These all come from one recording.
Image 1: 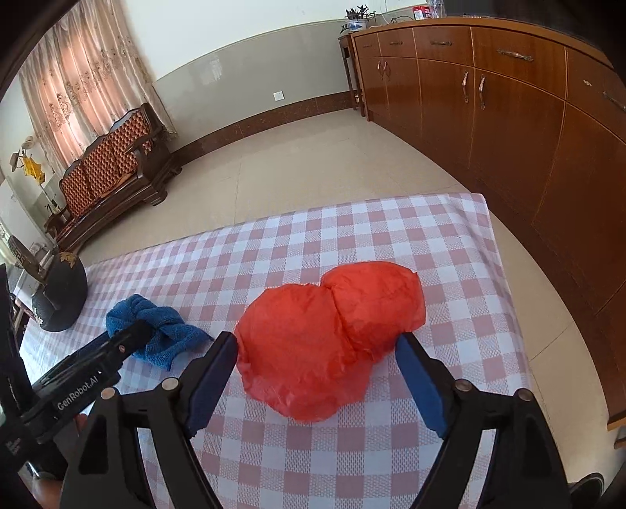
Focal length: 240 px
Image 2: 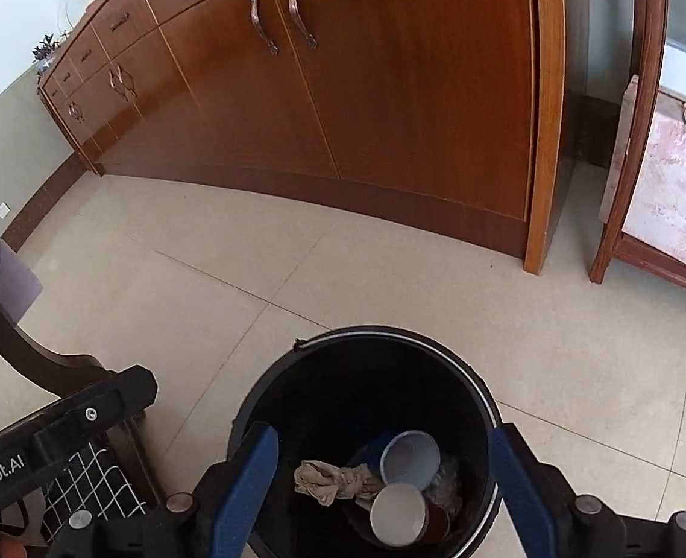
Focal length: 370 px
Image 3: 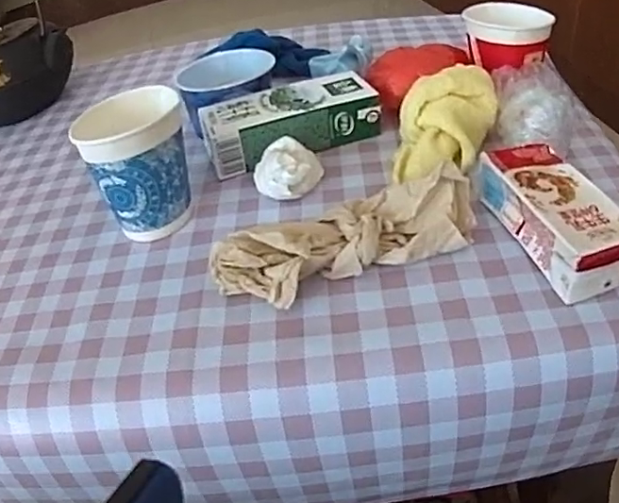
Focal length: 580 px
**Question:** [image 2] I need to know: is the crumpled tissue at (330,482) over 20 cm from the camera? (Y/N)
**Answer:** Y.

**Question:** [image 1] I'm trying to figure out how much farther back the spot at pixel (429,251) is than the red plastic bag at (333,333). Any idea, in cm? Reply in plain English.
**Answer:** From the viewpoint, the spot at pixel (429,251) is farther than the red plastic bag at (333,333) by approximately 6.7 cm.

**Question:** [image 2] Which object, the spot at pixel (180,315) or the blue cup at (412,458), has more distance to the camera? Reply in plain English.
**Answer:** Ranking the spot at pixel (180,315) and the blue cup at (412,458) by depth, the farther comes out as the spot at pixel (180,315).

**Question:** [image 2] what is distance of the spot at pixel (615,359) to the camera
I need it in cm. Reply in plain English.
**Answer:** The spot at pixel (615,359) lies at roughly 45.7 cm from the camera.

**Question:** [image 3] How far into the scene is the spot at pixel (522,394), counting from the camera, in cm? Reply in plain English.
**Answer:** The z-distance from the camera to the spot at pixel (522,394) is 26.8 cm.

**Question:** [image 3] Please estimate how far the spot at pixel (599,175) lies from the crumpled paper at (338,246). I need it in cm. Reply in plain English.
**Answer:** Taking depth into account, the spot at pixel (599,175) and the crumpled paper at (338,246) are 20.6 cm apart.

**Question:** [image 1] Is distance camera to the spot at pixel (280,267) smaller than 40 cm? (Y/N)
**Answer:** Y.

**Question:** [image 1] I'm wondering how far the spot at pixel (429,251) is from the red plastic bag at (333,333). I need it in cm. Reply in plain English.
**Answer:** A straight line from the red plastic bag at (333,333) to the spot at pixel (429,251) would be 11.1 cm long.

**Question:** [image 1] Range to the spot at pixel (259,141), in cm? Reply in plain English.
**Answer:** The depth of the spot at pixel (259,141) is 182.4 cm.

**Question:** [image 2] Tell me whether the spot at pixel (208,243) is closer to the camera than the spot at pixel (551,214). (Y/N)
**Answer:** N.

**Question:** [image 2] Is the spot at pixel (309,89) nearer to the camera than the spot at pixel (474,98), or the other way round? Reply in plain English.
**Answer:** Comparing how far the spot at pixel (474,98) and the spot at pixel (309,89) are from the camera, the nearer is the spot at pixel (474,98).

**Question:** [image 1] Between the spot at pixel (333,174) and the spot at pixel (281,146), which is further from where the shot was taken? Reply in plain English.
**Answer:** Between the spot at pixel (281,146) and the spot at pixel (333,174), the greater distance from the camera belongs to the spot at pixel (281,146).

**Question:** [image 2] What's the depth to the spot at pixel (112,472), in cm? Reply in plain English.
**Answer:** The range from the camera to the spot at pixel (112,472) is 45.8 cm.

